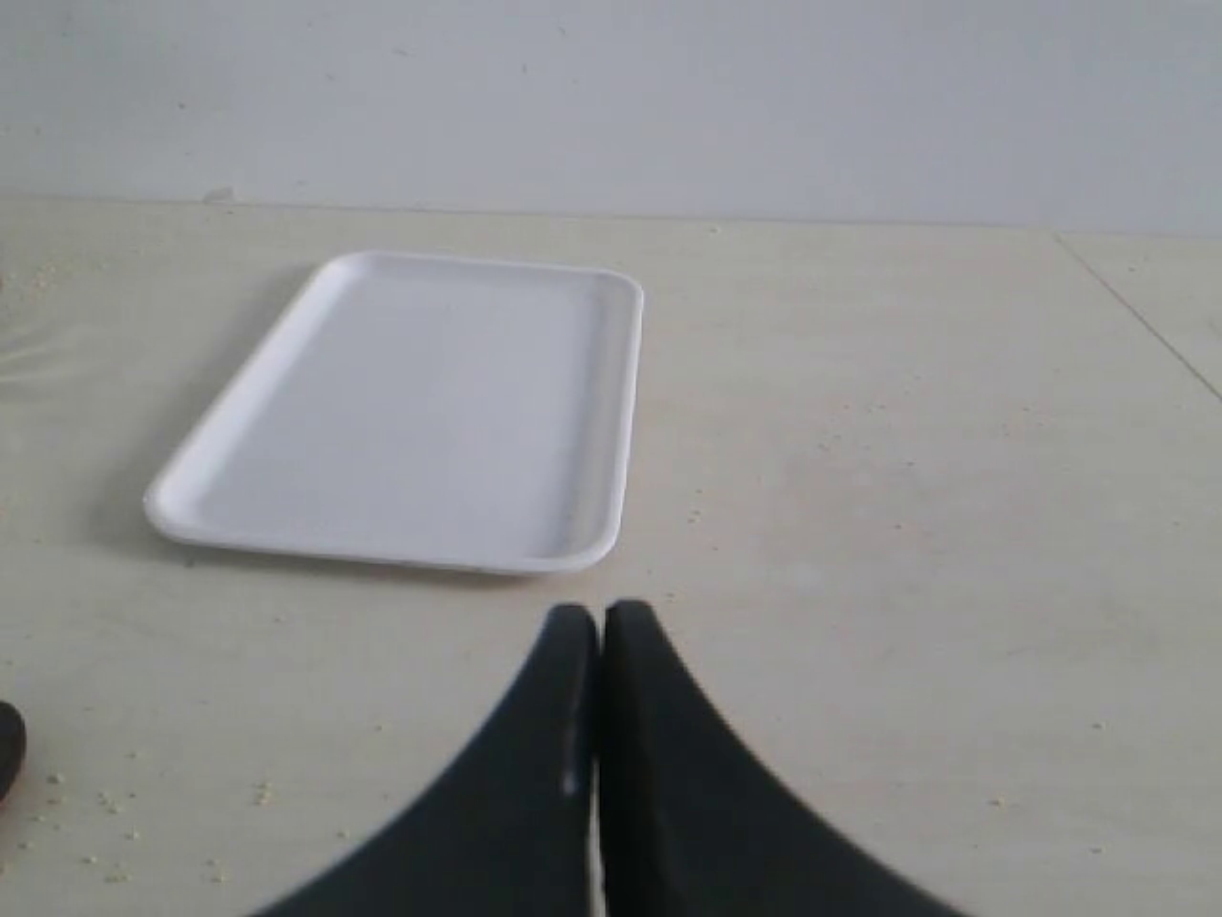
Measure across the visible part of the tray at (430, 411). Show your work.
Real size ~ 19.7 cm
Edge pixels: (224, 392), (629, 428)
Size in pixels = sqrt((629 - 224)**2 + (428 - 392)**2) = 407 px
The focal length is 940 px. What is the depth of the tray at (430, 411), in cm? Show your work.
Distance = focal length * real size / size in pixels = 940 * 19.7 / 407 = 45.5 cm
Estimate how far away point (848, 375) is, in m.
0.518
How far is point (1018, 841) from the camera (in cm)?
29.4
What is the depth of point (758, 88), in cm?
62.4
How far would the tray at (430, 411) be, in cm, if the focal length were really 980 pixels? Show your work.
Distance = focal length * real size / size in pixels = 980 * 19.7 / 407 = 47.4 cm
